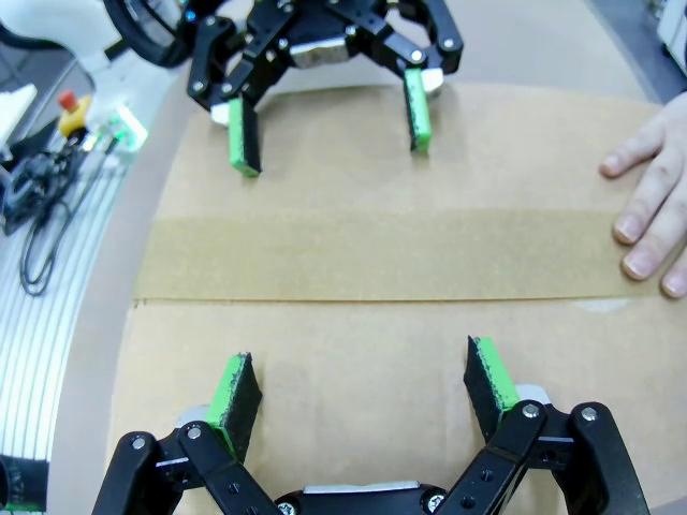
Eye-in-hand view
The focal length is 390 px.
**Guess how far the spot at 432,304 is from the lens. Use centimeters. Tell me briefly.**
From the viewpoint of this photo, the spot at 432,304 is 16.6 centimeters away.

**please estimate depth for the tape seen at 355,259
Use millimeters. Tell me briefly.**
The distance from the camera to the tape seen at 355,259 is 180 millimeters.

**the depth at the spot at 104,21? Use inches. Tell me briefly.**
The distance from the camera to the spot at 104,21 is 14.5 inches.

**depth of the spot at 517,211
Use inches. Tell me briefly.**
From where the picture was taken, the spot at 517,211 is about 7.1 inches away.

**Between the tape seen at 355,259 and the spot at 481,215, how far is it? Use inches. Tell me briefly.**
Going straight from the spot at 481,215 to the tape seen at 355,259 covers 2.6 inches.

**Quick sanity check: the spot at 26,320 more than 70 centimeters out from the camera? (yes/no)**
no

